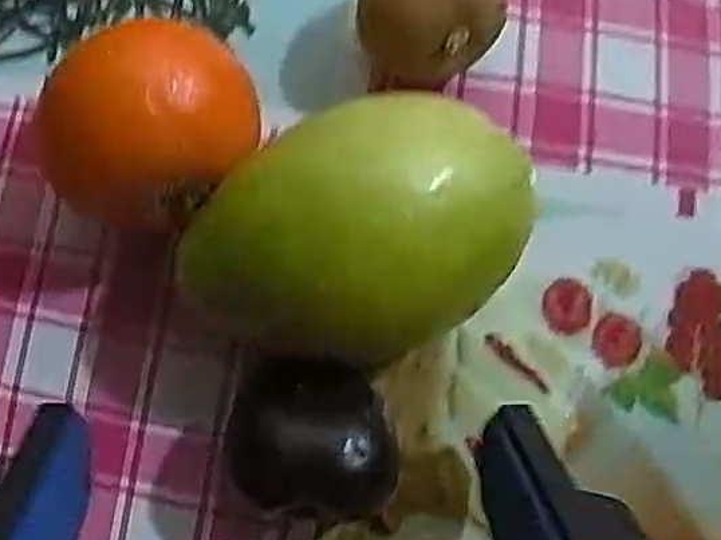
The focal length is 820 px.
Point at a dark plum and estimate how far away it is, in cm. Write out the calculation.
Location: (310, 452)
Opposite edges: (224, 437), (397, 446)
Apparent span = √((397 - 224)² + (446 - 437)²) = 173 px
Real span ≈ 2.6 cm
Distance from the camera = focal length × real span / apparent span = 820 × 2.6 / 173 = 12.3 cm
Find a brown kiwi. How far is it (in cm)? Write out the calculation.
Location: (430, 8)
Opposite edges: (355, 15), (507, 15)
Apparent span = 507 - 355 = 152 px
Real span ≈ 2.6 cm
Distance from the camera = focal length × real span / apparent span = 820 × 2.6 / 152 = 14.0 cm
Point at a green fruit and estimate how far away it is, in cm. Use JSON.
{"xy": [354, 231], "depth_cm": 10.9}
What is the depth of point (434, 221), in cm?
10.9
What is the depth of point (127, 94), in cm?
11.9
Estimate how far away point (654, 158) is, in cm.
14.1
